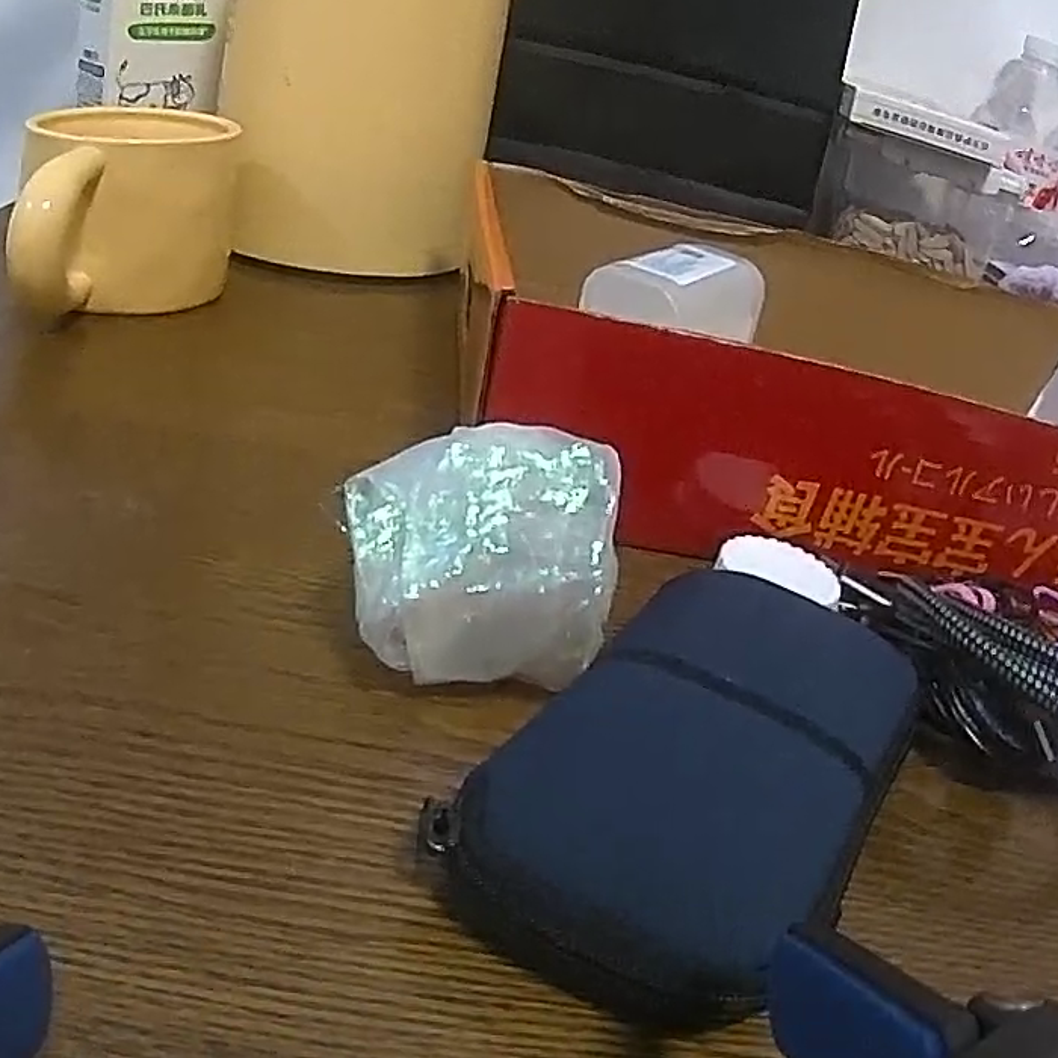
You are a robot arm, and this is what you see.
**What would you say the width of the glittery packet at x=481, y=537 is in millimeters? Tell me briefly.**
Close to 57 mm.

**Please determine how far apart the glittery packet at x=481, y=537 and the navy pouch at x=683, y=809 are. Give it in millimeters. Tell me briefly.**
Best guess: 72 mm.

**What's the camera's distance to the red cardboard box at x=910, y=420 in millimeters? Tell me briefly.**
That's 305 mm.

